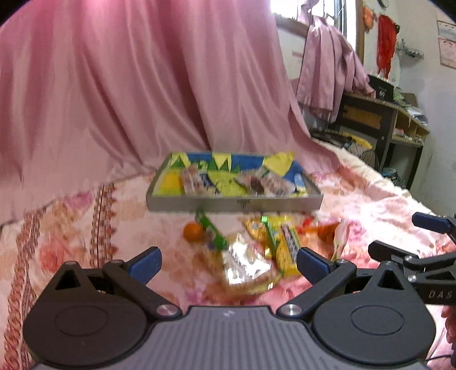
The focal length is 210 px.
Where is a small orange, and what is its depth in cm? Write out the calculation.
Location: (193, 233)
Endpoints: (193, 221), (193, 242)
Size in pixels = 242 − 221 = 21 px
Real size ≈ 3.2 cm
Distance = focal length × real size ÷ size in pixels = 210 × 3.2 ÷ 21 = 32.0 cm
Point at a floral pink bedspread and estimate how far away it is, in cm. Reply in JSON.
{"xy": [100, 225], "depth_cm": 32.9}
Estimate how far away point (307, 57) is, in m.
0.734
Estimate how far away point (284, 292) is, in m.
0.261
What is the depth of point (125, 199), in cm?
41.1
